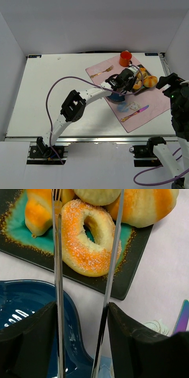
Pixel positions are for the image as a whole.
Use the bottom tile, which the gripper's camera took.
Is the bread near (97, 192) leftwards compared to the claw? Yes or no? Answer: No
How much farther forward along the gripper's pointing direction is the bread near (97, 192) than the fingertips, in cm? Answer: Something like 10.5 centimeters.
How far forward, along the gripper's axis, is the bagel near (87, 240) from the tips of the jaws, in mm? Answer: I'd say 81 millimeters.
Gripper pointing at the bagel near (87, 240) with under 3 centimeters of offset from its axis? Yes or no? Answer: Yes
